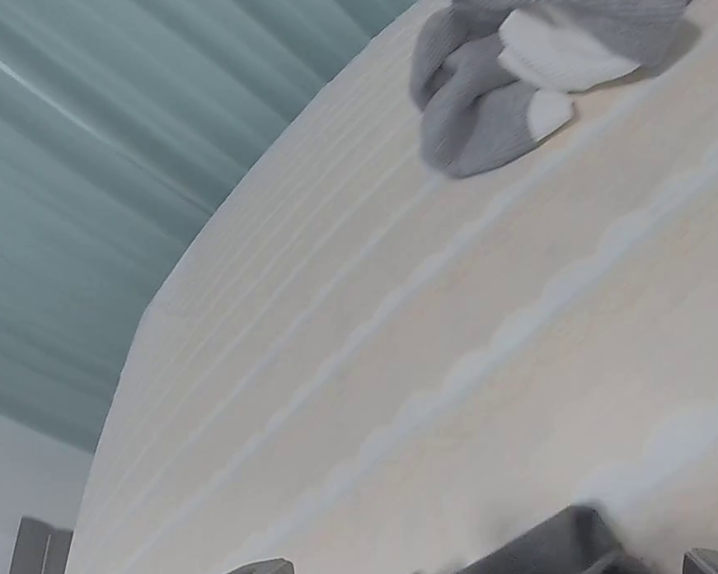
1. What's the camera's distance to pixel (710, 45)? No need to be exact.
16 centimetres
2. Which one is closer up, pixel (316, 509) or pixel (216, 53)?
pixel (316, 509)
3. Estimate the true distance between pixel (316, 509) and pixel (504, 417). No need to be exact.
11 centimetres
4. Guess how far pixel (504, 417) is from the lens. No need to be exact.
14 centimetres
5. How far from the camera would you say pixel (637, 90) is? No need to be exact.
18 centimetres
